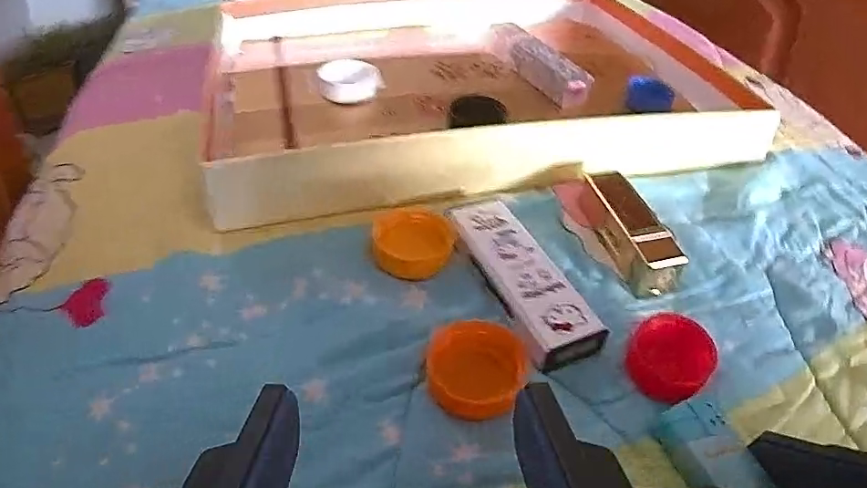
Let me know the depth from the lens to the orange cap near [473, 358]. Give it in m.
About 0.17 metres from the camera.
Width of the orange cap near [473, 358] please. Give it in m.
Somewhere near 0.03 metres.
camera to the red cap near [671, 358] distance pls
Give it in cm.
Somewhere near 17 centimetres.
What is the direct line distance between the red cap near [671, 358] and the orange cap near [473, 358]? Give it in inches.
That's roughly 3 inches.
